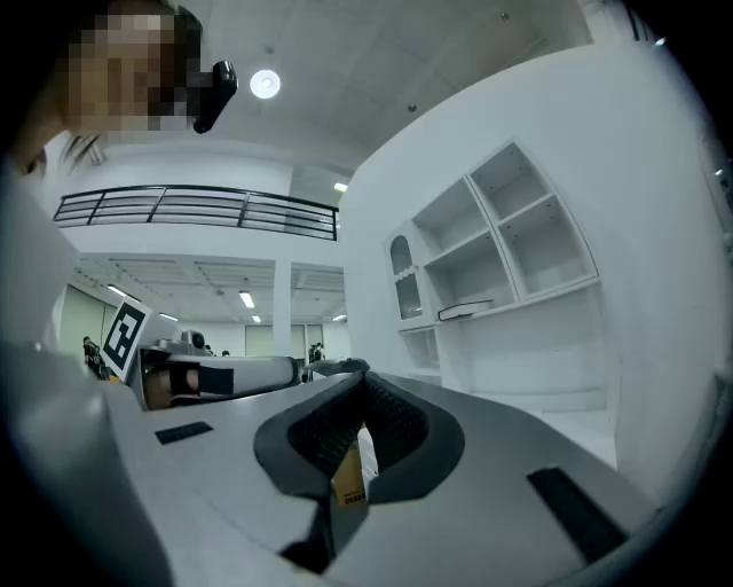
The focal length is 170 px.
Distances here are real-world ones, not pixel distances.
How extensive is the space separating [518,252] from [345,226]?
2350 mm

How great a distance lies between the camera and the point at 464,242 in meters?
0.70

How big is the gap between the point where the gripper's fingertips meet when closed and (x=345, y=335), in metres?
5.62

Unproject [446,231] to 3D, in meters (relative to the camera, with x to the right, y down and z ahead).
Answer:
(0.514, -0.395, 1.026)

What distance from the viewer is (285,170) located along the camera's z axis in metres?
2.92

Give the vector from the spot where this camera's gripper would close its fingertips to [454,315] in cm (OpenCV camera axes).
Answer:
(38.2, 4.8, 58.5)

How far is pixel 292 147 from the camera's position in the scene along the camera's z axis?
2.62m

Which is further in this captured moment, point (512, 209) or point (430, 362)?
point (430, 362)

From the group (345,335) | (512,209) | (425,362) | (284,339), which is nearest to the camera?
(512,209)

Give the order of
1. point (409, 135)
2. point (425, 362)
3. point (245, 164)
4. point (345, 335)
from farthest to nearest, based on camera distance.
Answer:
point (345, 335) > point (245, 164) > point (409, 135) > point (425, 362)

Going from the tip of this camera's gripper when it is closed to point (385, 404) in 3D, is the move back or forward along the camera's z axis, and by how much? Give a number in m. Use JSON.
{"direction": "back", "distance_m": 0.018}

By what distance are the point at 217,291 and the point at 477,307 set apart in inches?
178.30

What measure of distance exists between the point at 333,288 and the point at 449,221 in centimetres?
298.9

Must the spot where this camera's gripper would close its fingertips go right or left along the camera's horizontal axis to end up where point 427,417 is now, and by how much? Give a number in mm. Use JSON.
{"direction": "right", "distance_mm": 32}

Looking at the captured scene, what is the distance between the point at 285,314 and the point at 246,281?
175.5 cm

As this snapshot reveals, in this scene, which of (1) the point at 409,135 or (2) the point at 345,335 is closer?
(1) the point at 409,135

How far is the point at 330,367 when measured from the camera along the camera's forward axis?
135.2 cm

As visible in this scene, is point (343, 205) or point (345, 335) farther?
point (345, 335)

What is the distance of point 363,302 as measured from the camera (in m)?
1.97

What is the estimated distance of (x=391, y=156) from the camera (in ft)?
5.17

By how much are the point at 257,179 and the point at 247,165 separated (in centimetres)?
46.6

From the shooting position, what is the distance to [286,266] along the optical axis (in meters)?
2.18

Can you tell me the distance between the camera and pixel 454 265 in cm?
92.5

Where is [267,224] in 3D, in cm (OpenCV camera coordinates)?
(-159.3, -109.9, 246.8)

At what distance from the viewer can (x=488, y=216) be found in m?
0.59

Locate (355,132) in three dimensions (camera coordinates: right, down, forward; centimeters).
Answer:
(-20.9, -311.6, 266.5)

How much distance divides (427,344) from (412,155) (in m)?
1.58
